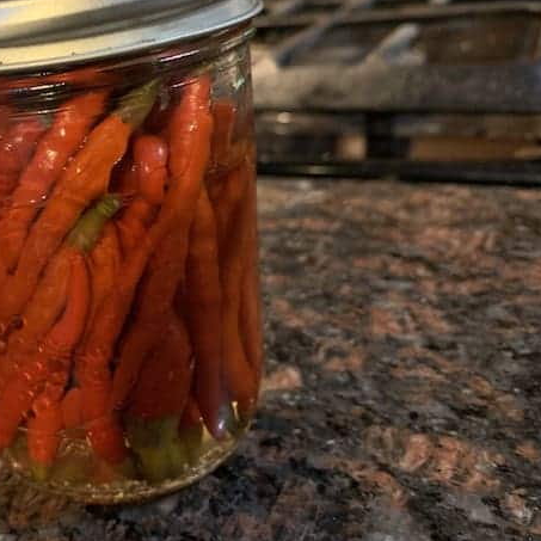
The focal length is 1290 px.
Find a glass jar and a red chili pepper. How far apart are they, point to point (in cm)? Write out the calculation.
Glass jar: at (86, 188), depth ≈ 22.4 cm
Red chili pepper: at (136, 260), depth ≈ 23.1 cm
Difference across the image ≈ 1.6 cm
Depth difference = 23.1 − 22.4 = 0.7 cm
Distance = √(difference across the image² + depth difference²) = √(1.6² + 0.7²) = 1.7 cm
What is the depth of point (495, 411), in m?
0.269
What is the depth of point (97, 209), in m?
0.227
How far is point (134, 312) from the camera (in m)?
0.236
